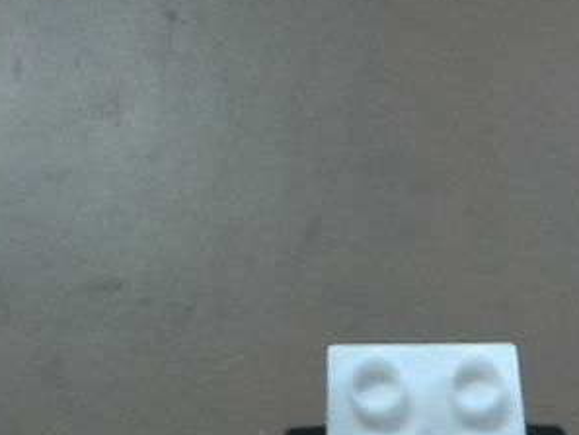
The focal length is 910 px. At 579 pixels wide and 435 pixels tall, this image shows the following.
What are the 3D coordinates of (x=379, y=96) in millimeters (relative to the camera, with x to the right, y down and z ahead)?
(28, -38, 281)

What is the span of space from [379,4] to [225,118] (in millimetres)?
66

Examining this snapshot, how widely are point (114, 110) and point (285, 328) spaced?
0.085 metres

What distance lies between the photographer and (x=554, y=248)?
26.2cm

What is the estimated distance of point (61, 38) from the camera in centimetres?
28.6

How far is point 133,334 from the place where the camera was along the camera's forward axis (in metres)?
0.250

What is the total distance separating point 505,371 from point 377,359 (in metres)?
0.021

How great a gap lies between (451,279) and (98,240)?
0.100 metres

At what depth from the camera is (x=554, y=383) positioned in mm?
247

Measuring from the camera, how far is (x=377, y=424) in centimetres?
14.9

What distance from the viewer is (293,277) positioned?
257 mm

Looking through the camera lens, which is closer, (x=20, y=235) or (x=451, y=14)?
(x=20, y=235)

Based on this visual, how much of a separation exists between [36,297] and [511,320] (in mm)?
131

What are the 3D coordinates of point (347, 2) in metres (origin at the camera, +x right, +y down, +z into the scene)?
(0.019, -0.071, 0.295)

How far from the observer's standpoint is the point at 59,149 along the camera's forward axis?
27.1 cm

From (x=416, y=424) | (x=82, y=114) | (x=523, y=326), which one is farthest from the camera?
(x=82, y=114)

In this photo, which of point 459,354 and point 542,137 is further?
point 542,137

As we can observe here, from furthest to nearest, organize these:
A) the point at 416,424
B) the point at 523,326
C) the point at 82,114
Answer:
the point at 82,114 > the point at 523,326 > the point at 416,424

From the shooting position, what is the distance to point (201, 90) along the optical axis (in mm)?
280

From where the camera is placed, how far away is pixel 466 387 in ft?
0.494

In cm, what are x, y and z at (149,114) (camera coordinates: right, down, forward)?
(-4.2, -3.1, 27.6)

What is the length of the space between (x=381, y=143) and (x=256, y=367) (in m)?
0.077

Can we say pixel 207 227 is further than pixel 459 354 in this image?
Yes
